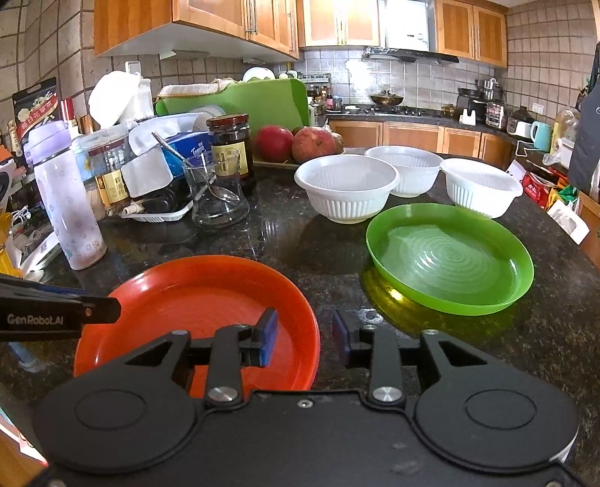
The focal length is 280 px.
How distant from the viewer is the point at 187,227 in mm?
360

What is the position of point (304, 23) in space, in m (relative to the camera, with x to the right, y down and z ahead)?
(-0.026, -2.166, 2.051)

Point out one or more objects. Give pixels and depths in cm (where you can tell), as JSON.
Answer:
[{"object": "green plate", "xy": [450, 259], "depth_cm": 27.2}, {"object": "glass cup", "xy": [218, 191]}, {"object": "dark jar", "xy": [231, 146], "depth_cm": 37.4}, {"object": "lilac-lidded bottle", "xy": [66, 199]}, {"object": "green board", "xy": [240, 103], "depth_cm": 60.3}, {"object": "dark speckled granite countertop", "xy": [296, 240], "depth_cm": 32.0}]

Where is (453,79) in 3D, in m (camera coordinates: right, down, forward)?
(1.637, -1.881, 2.395)

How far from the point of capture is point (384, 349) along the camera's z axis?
0.251 feet

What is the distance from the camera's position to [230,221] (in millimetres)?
350

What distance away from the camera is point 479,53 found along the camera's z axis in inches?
74.50

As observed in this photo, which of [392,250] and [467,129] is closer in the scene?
[392,250]

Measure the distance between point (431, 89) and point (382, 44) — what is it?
32.25 inches

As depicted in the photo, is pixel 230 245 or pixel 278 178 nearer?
pixel 230 245

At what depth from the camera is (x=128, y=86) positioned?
13.52 inches

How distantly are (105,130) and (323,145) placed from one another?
375 millimetres

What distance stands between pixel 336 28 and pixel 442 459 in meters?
2.954

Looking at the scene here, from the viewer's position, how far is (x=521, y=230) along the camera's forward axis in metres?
0.318

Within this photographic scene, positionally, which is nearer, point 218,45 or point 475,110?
point 218,45

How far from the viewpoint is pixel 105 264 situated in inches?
11.61

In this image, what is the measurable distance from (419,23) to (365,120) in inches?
48.62

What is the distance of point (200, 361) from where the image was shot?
81 millimetres
